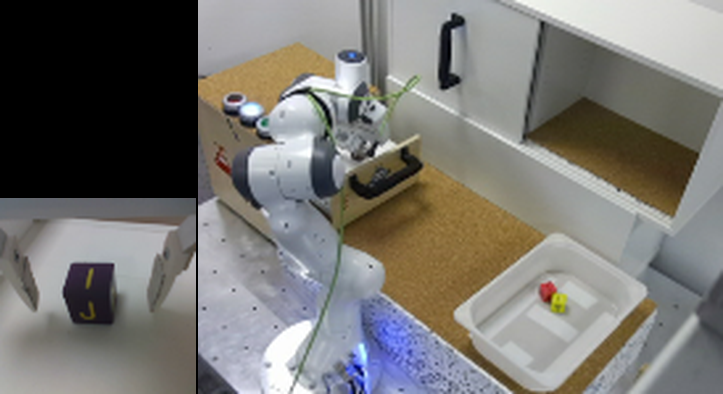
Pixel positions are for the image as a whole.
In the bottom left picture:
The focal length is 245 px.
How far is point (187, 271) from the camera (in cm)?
20.9
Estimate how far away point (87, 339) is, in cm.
17.5
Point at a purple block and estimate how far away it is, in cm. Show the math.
Pixel: (94, 290)
Edge pixels: (89, 264), (89, 323)
Size in pixels = 323 - 264 = 59 px
Real size ≈ 4.1 cm
Distance from the camera = focal length × real size / size in pixels = 245 × 4.1 / 59 = 17.0 cm
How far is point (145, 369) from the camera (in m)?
0.155
